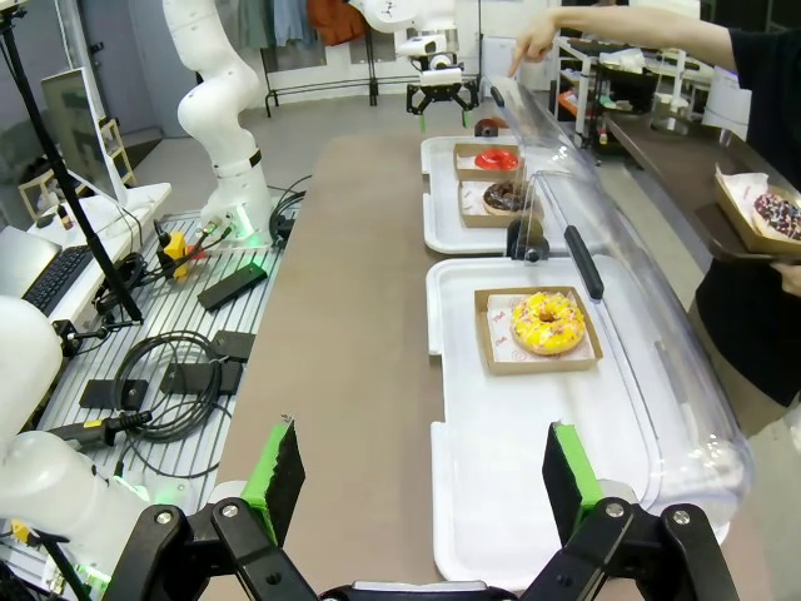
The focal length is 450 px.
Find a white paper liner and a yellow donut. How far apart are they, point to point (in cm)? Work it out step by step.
White paper liner: pixel (507, 351), depth ≈ 55.7 cm
Yellow donut: pixel (548, 326), depth ≈ 54.7 cm
Offset across the image ≈ 6.0 cm
Depth offset = 55.7 - 54.7 = 1.0 cm
Total distance = √(offset across the image² + depth offset²) = √(6.0² + 1.0²) = 6.1 cm
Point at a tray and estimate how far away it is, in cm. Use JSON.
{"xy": [496, 537], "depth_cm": 38.7}
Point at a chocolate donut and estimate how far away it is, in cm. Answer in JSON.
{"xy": [505, 199], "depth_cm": 78.4}
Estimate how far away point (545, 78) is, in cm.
376.1
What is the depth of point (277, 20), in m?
3.127
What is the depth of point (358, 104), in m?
3.717
